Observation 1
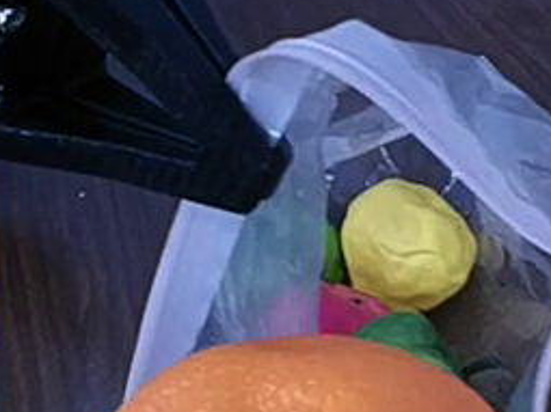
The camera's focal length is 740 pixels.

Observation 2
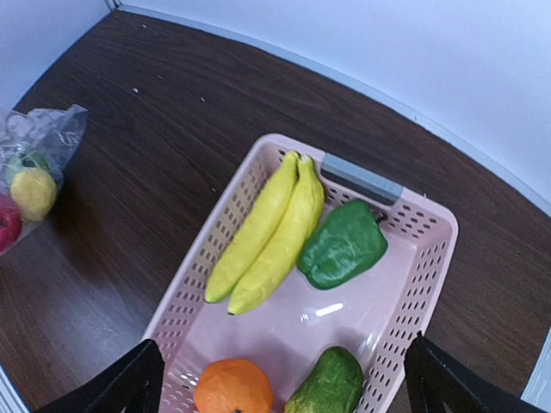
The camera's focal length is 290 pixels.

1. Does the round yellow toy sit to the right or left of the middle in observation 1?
right
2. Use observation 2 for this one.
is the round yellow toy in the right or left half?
left
